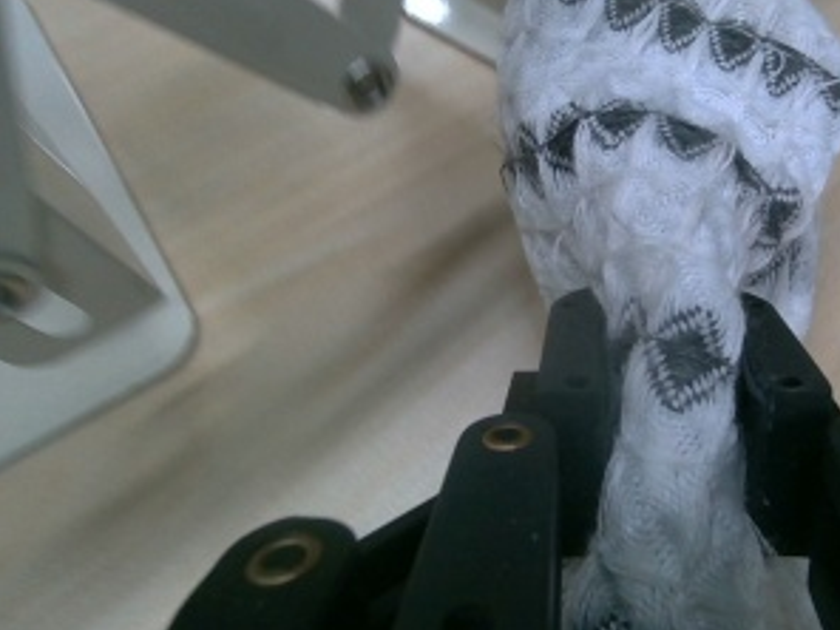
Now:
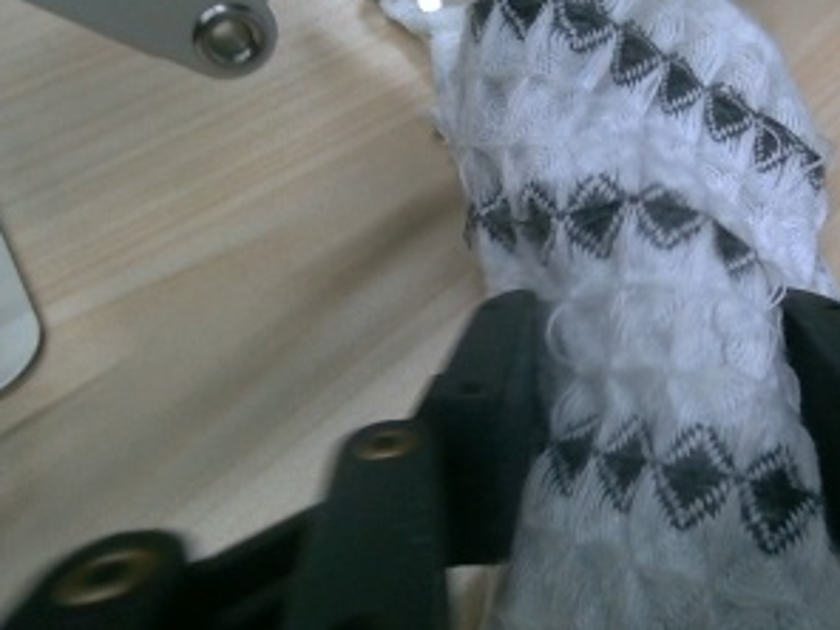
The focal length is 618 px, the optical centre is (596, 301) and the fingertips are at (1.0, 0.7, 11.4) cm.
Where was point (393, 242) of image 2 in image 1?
[467, 245]
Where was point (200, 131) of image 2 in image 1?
[302, 152]
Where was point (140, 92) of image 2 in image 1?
[255, 120]
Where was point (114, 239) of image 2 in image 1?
[242, 244]
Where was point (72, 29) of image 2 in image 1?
[212, 65]
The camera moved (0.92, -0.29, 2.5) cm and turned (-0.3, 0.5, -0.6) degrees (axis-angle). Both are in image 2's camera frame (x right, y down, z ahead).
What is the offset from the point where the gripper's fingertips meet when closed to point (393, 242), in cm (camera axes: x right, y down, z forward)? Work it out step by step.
In image 1: (467, 245)
Lens distortion: small
Corrected for the turn = (467, 245) rotated by (0.3, -0.5, 0.6) degrees = (462, 240)
Shift in x = 462 − 393 = 69 px
Pixels from centre = 462 − 596 = -134 px
Depth = (focal length × move right − pixels from centre × move ahead) / shift = (618 × 0.92 − (-134) × 2.5) / 69 = (568.56 − (-335)) / 69 = 903.56 / 69 = 13.1 cm
Right of the camera = (x − centre x) × depth / focal length = (393 − 596) × 13.1 / 618 = -4.3 cm
Down from the camera = (y − centre y) × depth / focal length = (242 − 301) × 13.1 / 618 = -1.3 cm
Offset = (right, down, depth) − fingertips = (-4.3, -1.3, 13.1) − (1.0, 0.7, 11.4) = (-5.3, -2.0, 1.7) cm
Between the fingers? no
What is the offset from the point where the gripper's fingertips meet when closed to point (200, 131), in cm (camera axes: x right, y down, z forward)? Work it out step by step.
In image 1: (302, 152)
Lens distortion: small
Corrected for the turn = (302, 152) rotated by (0.3, -0.5, 0.6) degrees = (297, 145)
Shift in x = 297 − 200 = 97 px
Pixels from centre = 297 − 596 = -299 px
Depth = (focal length × move right − pixels from centre × move ahead) / shift = (618 × 0.92 − (-299) × 2.5) / 97 = (568.56 − (-747.5)) / 97 = 1316.06 / 97 = 13.6 cm
Right of the camera = (x − centre x) × depth / focal length = (200 − 596) × 13.6 / 618 = -8.7 cm
Down from the camera = (y − centre y) × depth / focal length = (131 − 301) × 13.6 / 618 = -3.7 cm
Offset = (right, down, depth) − fingertips = (-8.7, -3.7, 13.6) − (1.0, 0.7, 11.4) = (-9.7, -4.4, 2.2) cm
Between the fingers? no
